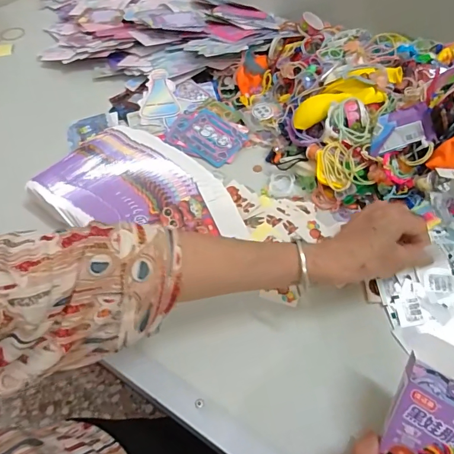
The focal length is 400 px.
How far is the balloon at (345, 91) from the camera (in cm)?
49.4
